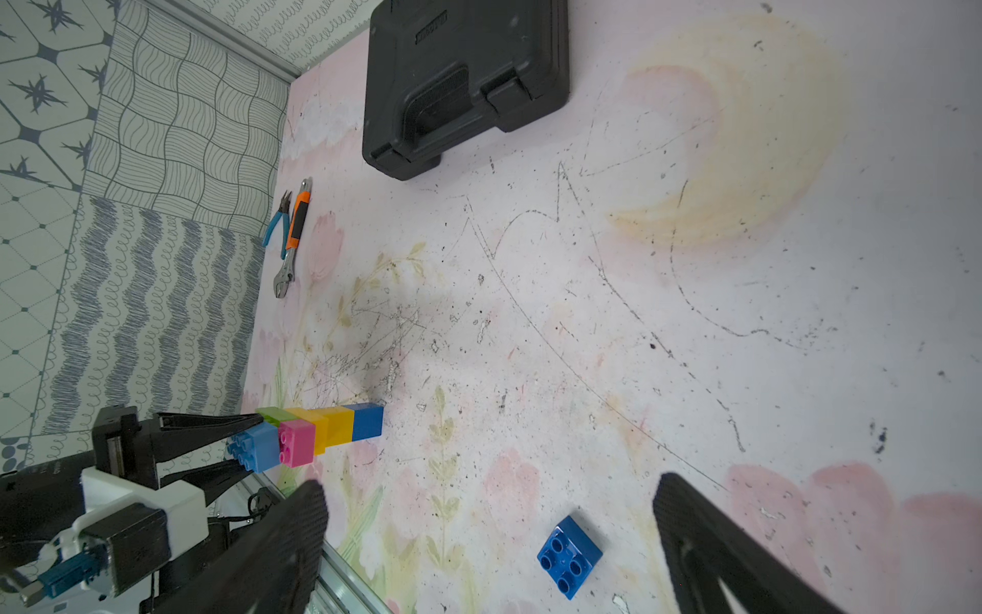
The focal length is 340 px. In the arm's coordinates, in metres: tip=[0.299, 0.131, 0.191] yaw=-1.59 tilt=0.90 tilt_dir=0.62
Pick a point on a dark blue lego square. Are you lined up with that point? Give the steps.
Dark blue lego square: pixel (571, 553)
Spot straight below the gripper: (644, 429)
Error right in the picture: about -0.051 m
Error up in the picture: about -0.080 m
Picture right, in the arm's axes = (cos(yaw), sin(yaw)) = (cos(-1.59), sin(-1.59)) = (-0.019, -1.000)
Picture up, in the arm's axes = (-sin(yaw), cos(yaw)) = (1.000, -0.019)
Move = error right * picture right + error up * picture up = -0.051 * (-0.019, -1.000) + (-0.080) * (1.000, -0.019) = (-0.079, 0.053) m
Goal = tip + move = (0.299, 0.131) + (-0.079, 0.053) = (0.220, 0.184) m
Distance to move = sqrt((-0.079)^2 + 0.053^2) = 0.095 m
Lined up (within 0.02 m)? 0.095 >= 0.02, so no
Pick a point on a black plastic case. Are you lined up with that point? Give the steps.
Black plastic case: pixel (468, 62)
Spot straight below the gripper: (644, 429)
Error right in the picture: about -0.100 m
Error up in the picture: about 0.277 m
Picture right, in the arm's axes = (cos(yaw), sin(yaw)) = (cos(-1.59), sin(-1.59)) = (-0.019, -1.000)
Picture up, in the arm's axes = (-sin(yaw), cos(yaw)) = (1.000, -0.019)
Move = error right * picture right + error up * picture up = -0.100 * (-0.019, -1.000) + 0.277 * (1.000, -0.019) = (0.279, 0.095) m
Goal = tip + move = (0.299, 0.131) + (0.279, 0.095) = (0.578, 0.226) m
Distance to move = sqrt(0.279^2 + 0.095^2) = 0.295 m
Lined up (within 0.02 m)? 0.295 >= 0.02, so no
